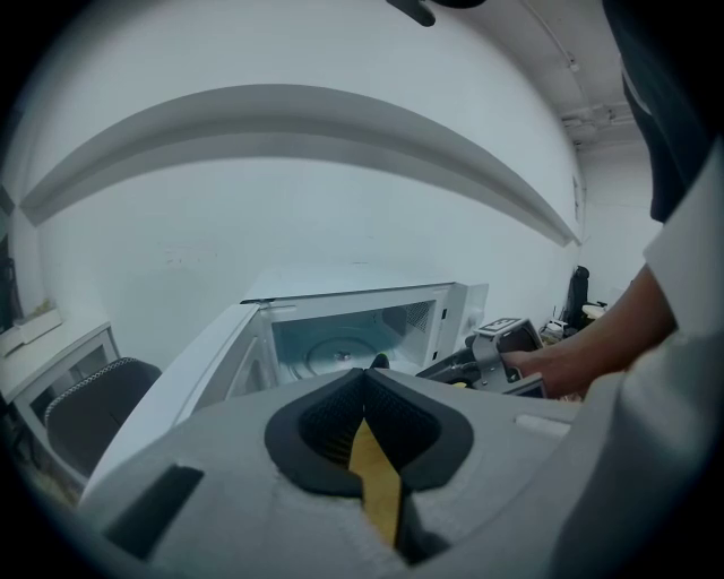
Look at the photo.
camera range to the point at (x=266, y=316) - 7.2 inches
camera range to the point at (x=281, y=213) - 19.2 inches
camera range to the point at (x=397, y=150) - 22.0 inches
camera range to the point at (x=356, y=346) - 17.6 inches
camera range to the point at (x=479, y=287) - 12.4 inches
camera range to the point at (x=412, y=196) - 24.3 inches
